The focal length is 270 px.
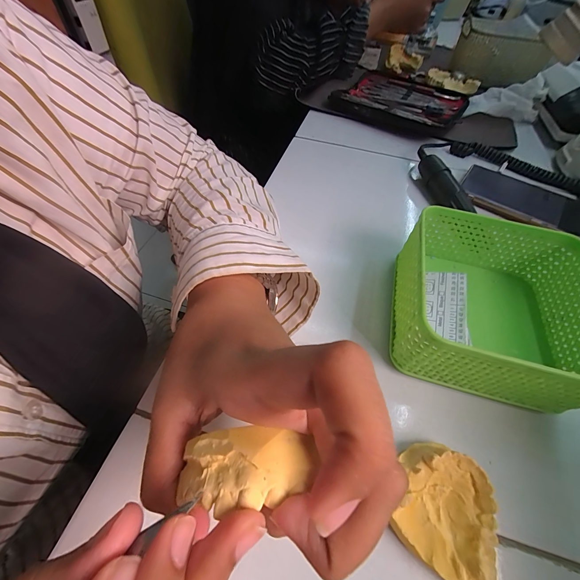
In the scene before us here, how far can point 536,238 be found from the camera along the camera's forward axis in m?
0.228

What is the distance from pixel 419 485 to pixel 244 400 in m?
0.143

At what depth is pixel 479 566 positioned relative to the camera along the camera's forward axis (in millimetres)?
140

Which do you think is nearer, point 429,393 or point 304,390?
point 304,390

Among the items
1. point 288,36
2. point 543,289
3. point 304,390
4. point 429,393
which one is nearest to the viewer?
point 304,390

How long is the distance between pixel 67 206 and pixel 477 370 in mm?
280

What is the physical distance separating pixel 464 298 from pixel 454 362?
6.8 cm

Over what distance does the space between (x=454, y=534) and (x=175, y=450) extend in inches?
6.47

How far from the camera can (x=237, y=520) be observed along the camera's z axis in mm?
80

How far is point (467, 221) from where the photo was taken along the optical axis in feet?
0.757

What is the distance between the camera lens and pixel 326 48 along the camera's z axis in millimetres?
472

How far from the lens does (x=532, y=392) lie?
179 mm

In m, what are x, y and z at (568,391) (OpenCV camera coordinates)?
(0.168, 0.061, 0.165)

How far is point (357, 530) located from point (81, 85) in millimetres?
268

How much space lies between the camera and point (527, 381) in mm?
170

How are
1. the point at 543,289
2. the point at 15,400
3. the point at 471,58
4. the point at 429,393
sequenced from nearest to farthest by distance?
the point at 15,400
the point at 429,393
the point at 543,289
the point at 471,58

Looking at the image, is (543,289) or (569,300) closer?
(569,300)

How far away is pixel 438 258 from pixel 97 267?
11.58 inches

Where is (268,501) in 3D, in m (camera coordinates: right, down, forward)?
(-0.007, 0.068, 0.088)

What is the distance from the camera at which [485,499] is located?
0.157 m

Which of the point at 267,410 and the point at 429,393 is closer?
the point at 267,410

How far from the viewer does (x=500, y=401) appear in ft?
0.654

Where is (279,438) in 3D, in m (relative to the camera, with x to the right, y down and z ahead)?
(-0.004, 0.052, 0.096)
